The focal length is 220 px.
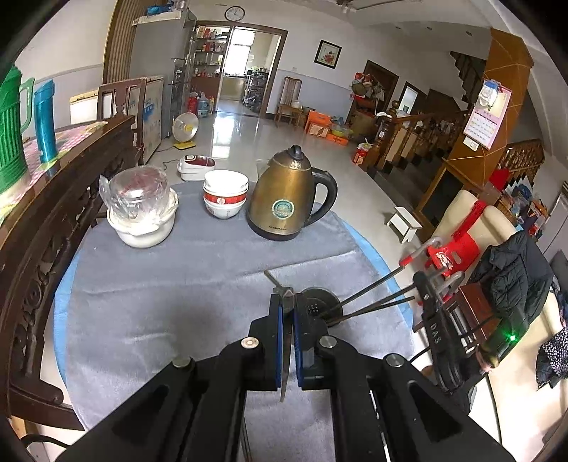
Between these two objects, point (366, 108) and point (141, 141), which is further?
point (366, 108)

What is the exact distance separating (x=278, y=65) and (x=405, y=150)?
2874 mm

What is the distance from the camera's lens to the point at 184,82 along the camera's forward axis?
7.639 ft

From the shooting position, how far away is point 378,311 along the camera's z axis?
0.481 m

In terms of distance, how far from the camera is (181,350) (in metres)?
0.317

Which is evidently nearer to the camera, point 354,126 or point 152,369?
point 152,369

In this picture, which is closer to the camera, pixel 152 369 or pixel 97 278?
pixel 152 369

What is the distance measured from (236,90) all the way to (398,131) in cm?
351.1

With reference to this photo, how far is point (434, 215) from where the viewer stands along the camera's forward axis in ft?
6.404

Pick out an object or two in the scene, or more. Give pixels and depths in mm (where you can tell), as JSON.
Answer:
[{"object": "carved wooden chair", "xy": [42, 213]}, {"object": "red chair", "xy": [451, 248], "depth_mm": 1384}, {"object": "brass kettle", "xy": [287, 197], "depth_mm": 495}, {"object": "thin metal utensil handle", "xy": [285, 341]}, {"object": "dark round utensil holder", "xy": [321, 302], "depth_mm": 379}]

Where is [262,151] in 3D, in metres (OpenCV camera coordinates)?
(-0.269, -1.172, 2.596)

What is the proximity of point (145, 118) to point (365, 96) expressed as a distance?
4508mm

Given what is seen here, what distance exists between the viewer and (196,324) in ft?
1.184

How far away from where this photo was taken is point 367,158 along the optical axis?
9.812 ft

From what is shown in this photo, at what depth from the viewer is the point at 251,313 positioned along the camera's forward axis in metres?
0.410

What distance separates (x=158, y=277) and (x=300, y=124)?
171.27 inches

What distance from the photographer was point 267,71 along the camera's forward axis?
137.42 inches

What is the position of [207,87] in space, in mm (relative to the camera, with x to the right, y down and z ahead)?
(-1445, -2973, 3189)
